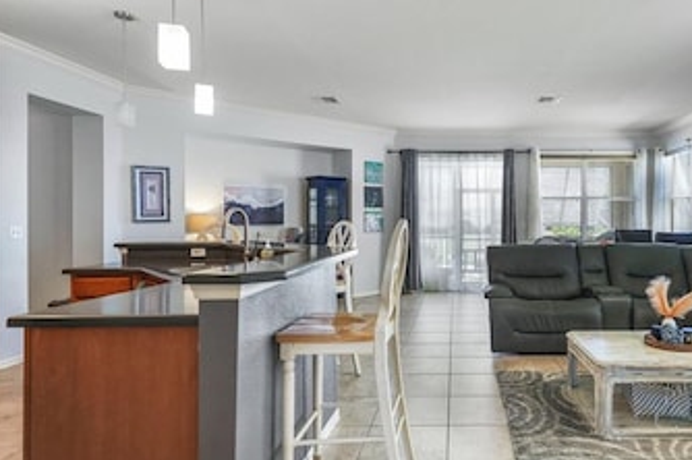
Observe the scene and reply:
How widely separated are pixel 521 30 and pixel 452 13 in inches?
24.0

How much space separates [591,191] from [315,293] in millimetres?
6513

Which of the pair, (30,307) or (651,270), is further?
(30,307)

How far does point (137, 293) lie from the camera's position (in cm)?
243

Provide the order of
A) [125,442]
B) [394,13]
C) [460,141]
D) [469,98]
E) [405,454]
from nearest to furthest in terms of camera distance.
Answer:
[125,442], [405,454], [394,13], [469,98], [460,141]

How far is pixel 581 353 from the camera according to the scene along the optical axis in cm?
292

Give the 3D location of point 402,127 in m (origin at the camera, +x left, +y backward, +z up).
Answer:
(-0.97, -7.94, 1.62)

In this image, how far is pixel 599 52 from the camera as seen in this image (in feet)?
13.0

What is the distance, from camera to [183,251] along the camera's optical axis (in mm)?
4505

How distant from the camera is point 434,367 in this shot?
414cm

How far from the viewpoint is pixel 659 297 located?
2.78 metres

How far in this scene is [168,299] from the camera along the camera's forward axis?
2.24m

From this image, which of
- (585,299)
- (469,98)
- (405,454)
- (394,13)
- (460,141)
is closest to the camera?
(405,454)

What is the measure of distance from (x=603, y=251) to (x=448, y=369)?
2.22m

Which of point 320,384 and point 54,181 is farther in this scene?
point 54,181

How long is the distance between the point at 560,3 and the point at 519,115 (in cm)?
357

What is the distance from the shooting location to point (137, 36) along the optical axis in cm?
442

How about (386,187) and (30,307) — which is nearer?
(30,307)

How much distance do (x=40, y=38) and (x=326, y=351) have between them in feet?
13.0

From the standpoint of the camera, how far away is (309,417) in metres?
2.66

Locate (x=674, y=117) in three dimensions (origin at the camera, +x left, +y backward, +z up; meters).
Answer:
(-4.61, -6.27, 1.59)

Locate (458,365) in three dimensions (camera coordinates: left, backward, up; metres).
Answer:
(-0.97, -4.15, -1.12)

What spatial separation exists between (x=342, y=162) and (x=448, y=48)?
3.96 m
